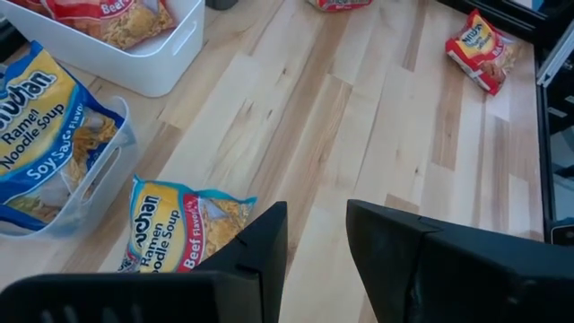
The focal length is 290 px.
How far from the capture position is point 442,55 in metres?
0.519

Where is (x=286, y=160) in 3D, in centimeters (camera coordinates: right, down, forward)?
(-0.4, -0.5, 36.5)

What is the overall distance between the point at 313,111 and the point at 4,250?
1.177 feet

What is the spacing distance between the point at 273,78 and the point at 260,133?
0.094m

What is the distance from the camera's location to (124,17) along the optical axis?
34.4 centimetres

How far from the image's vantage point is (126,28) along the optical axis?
13.85 inches

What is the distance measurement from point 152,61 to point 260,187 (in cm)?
17.9

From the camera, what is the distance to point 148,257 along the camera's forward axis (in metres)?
0.241

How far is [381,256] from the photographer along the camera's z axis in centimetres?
7.5

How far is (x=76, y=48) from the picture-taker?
0.320 m

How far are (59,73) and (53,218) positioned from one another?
0.406 feet

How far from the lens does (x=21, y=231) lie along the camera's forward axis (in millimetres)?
237

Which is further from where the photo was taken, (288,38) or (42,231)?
(288,38)

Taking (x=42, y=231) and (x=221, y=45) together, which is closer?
(x=42, y=231)

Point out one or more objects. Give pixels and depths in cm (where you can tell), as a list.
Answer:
- blue-and-yellow noodle packet [175,228]: 26.0 cm
- clear plastic bin [113,170]

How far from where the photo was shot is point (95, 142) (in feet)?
0.905

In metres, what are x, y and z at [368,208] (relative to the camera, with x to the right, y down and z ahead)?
(0.024, 0.014, 0.090)

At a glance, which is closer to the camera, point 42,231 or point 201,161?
point 42,231
